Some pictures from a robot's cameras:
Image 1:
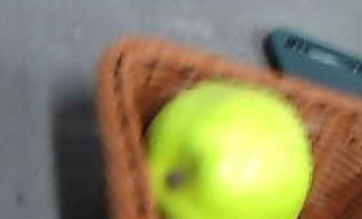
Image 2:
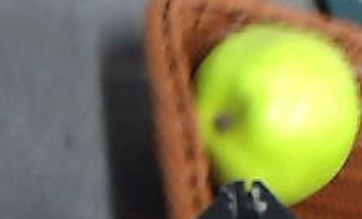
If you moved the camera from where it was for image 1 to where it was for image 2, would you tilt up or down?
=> down
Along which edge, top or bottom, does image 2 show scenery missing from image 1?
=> bottom
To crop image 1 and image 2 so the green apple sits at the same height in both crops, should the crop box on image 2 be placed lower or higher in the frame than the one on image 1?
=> higher
